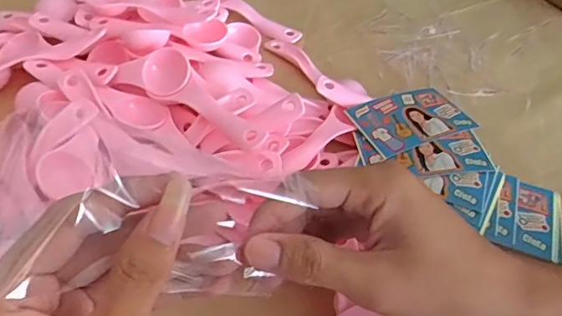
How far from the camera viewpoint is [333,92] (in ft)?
1.25

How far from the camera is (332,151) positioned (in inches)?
14.69

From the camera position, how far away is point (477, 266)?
206mm

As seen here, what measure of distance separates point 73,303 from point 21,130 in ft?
0.57

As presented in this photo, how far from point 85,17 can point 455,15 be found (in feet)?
1.17

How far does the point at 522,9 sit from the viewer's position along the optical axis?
53.4cm

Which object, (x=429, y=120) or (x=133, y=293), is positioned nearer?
(x=133, y=293)

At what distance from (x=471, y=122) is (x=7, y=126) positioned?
1.077ft

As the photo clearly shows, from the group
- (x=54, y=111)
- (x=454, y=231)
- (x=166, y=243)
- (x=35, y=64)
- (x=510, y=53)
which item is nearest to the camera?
(x=166, y=243)

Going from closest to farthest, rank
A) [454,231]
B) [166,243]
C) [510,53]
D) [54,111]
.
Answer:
[166,243]
[454,231]
[54,111]
[510,53]

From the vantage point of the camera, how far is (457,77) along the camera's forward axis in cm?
43.6

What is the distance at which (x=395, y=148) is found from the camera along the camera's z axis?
0.34m

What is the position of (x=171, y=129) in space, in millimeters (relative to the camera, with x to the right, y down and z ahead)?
(-77, -19, 348)

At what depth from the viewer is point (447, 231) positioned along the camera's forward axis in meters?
0.21

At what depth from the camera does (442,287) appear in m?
0.20

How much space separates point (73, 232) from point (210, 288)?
63 millimetres

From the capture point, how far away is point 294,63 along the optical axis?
1.400 ft

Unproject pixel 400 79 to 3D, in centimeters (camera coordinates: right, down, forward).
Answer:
(10.9, -7.1, 43.3)

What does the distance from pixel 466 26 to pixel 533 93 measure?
0.339 ft

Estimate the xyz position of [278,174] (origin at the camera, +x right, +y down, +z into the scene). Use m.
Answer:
(-0.001, 0.011, 0.314)

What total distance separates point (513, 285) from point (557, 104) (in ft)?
0.90

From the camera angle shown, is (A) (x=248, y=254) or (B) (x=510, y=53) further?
(B) (x=510, y=53)

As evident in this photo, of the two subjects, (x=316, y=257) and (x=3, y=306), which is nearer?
(x=3, y=306)
